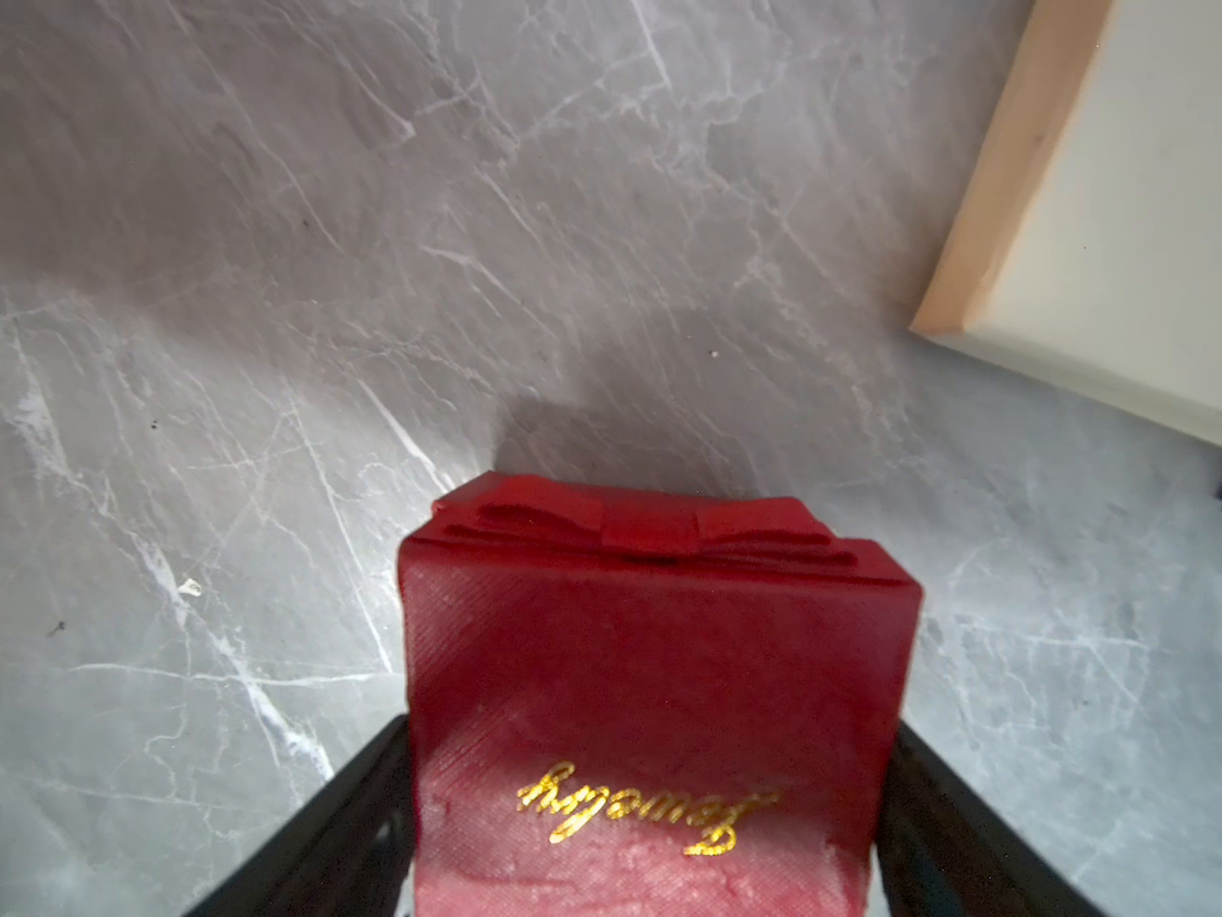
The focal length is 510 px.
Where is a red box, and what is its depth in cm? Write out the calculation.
Pixel: (657, 654)
Opposite edges: (409, 695), (901, 695)
Size in pixels = 901 - 409 = 492 px
Real size ≈ 8.0 cm
Distance = focal length · real size / size in pixels = 510 · 8.0 / 492 = 8.3 cm
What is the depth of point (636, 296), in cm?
14.1
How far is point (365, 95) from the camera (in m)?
0.139
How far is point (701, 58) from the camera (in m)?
0.130
